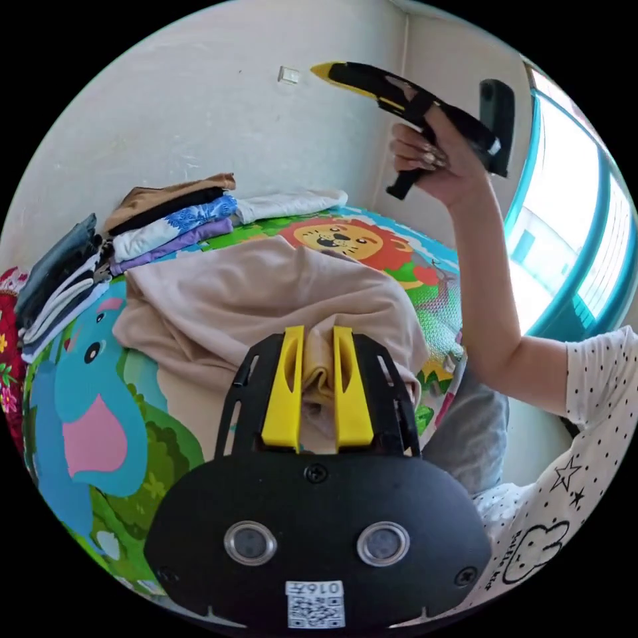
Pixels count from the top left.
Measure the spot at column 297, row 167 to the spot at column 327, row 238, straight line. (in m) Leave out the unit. 0.737
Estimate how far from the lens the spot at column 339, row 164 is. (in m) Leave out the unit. 0.989
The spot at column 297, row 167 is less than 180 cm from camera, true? yes
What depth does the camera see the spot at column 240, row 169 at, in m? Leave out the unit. 0.658
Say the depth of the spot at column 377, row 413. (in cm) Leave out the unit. 6.8
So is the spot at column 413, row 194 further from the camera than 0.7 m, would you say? yes
